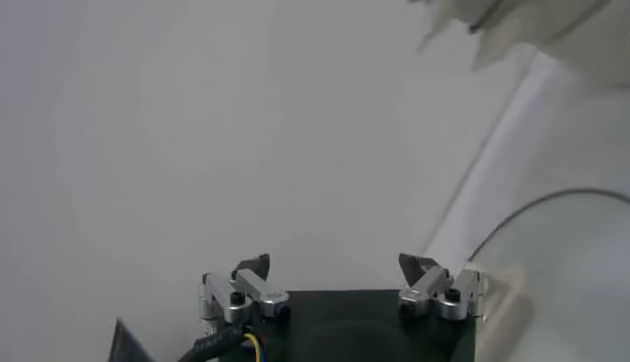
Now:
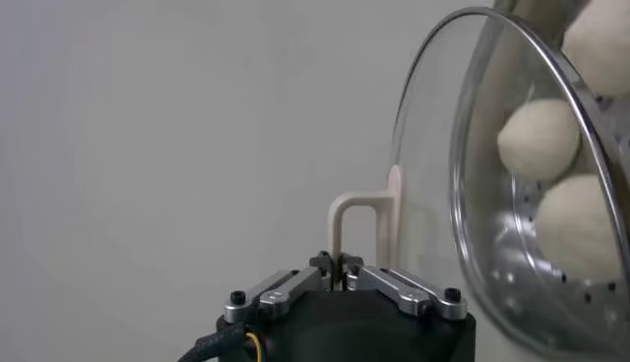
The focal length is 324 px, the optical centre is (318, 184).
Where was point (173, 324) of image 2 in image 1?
[175, 67]
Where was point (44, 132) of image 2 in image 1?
out of view
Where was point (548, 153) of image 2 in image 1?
out of view
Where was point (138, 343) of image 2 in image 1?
[144, 73]
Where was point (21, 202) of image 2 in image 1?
out of view
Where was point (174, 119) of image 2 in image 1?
out of view
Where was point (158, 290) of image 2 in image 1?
[172, 34]
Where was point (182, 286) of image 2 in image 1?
[192, 37]
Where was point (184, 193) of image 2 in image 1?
out of view
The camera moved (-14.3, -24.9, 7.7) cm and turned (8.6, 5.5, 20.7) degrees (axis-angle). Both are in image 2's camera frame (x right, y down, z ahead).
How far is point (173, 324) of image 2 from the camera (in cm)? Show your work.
In image 1: (175, 67)
Lens distortion: small
Without the rotation = (175, 67) rotated by (-8.6, -5.5, -20.7) degrees = (117, 178)
Shift in y = 178 − 324 = -146 px
Pixels from centre = 178 − 184 = -6 px
Depth = (focal length × move down − pixels from centre × move ahead) ÷ shift = (324 × (-24.9) − (-6) × 7.7) ÷ (-146) = (-8067.6 − (-46.2)) ÷ (-146) = -8021.4 ÷ (-146) = 54.9 cm
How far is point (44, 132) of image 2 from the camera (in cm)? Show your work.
In image 1: out of view, so can't triangulate
Depth ≈ 55.6 cm
